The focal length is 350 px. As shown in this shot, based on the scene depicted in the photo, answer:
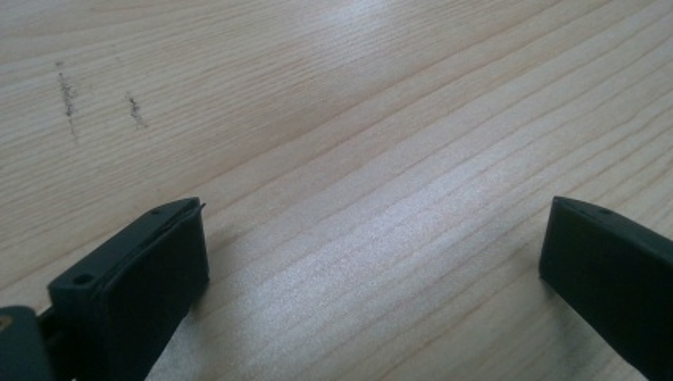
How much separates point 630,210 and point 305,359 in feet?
0.35

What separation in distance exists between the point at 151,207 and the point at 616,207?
0.469ft

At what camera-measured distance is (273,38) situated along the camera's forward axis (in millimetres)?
138

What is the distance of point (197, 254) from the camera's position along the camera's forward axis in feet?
0.26

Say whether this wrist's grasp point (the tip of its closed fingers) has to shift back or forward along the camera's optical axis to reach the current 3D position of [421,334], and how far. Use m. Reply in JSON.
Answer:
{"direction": "back", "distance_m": 0.024}

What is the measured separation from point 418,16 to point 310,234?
10.4cm

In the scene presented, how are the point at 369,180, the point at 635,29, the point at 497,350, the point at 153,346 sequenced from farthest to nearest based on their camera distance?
1. the point at 635,29
2. the point at 369,180
3. the point at 497,350
4. the point at 153,346

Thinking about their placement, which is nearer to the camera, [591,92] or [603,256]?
[603,256]

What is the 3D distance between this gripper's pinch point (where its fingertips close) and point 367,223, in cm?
1.1

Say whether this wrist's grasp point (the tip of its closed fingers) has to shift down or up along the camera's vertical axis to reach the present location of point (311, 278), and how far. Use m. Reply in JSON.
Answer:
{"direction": "down", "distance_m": 0.017}

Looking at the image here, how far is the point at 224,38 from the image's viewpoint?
0.453 feet

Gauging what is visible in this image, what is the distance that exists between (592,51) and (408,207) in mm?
103

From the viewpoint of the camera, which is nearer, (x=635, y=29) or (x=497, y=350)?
(x=497, y=350)

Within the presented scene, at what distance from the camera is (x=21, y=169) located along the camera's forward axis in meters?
0.11

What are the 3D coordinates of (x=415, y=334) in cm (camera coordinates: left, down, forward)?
(-2.0, 3.7, 8.9)

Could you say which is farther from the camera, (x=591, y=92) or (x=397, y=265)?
(x=591, y=92)

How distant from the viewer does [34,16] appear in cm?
14.4

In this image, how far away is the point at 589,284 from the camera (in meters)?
0.07

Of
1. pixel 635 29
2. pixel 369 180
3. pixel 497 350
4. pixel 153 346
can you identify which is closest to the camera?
pixel 153 346

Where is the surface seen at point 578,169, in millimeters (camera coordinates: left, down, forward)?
(-78, -7, 111)

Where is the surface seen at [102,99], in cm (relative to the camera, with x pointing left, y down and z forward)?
(8.6, -3.3, 12.5)

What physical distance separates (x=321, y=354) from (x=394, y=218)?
4.3 centimetres

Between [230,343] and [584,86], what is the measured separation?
147 mm

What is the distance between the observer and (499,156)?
0.11 m

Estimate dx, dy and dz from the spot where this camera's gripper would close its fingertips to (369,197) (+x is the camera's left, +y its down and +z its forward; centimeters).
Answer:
(0.0, -0.5, -0.7)

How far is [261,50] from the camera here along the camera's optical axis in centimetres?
13.5

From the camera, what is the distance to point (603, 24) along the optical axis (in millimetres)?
140
